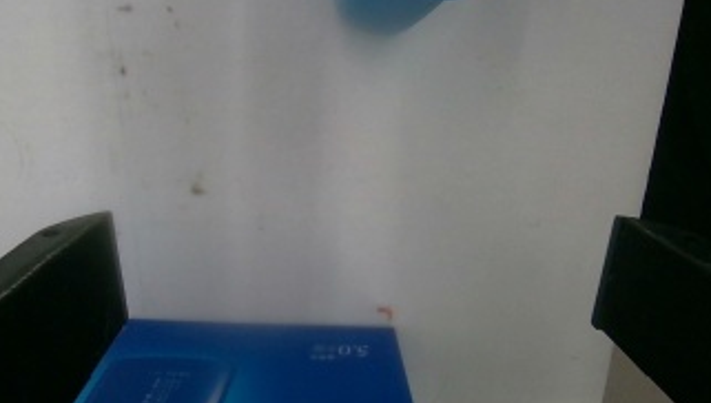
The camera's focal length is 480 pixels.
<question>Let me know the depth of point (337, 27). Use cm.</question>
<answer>25.2 centimeters</answer>
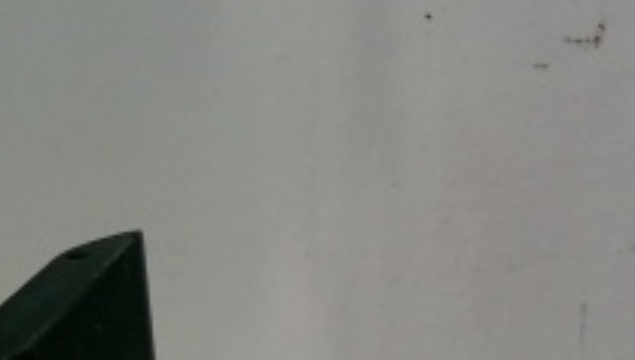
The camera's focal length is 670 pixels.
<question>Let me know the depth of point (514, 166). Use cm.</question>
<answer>22.4 centimeters</answer>
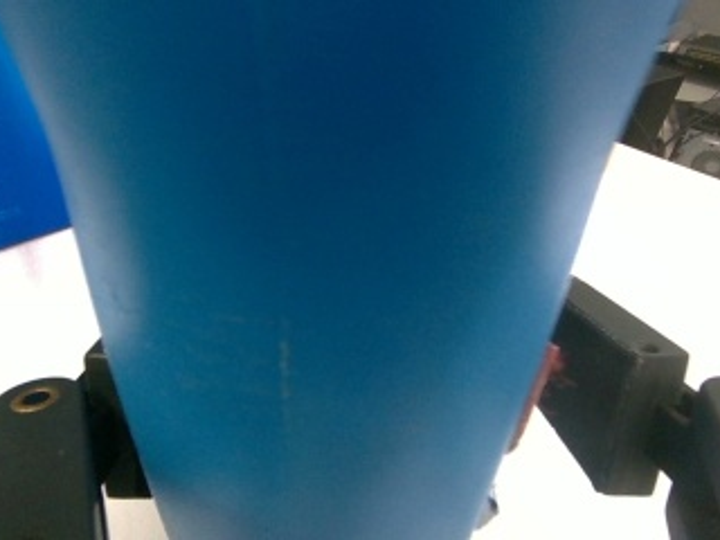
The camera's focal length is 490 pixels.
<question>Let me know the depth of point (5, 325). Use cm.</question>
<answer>19.1 centimeters</answer>
